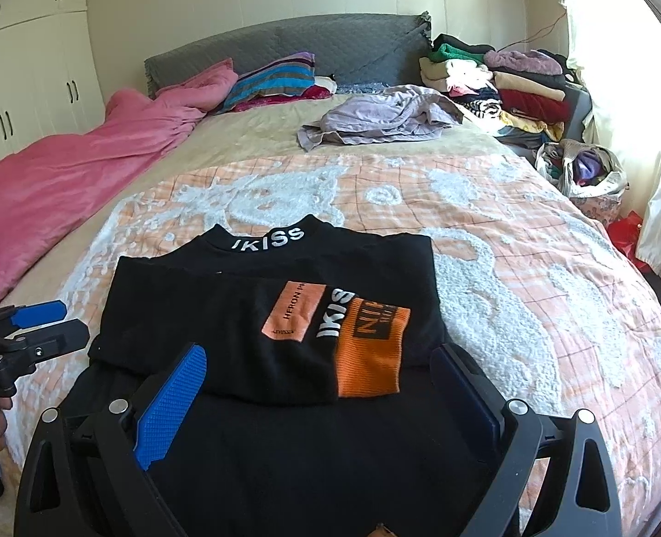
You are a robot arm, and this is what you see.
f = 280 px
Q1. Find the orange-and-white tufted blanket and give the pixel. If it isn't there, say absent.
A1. (527,253)

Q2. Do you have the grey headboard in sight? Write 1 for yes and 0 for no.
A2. 1

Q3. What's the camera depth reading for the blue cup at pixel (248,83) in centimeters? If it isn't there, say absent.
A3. absent

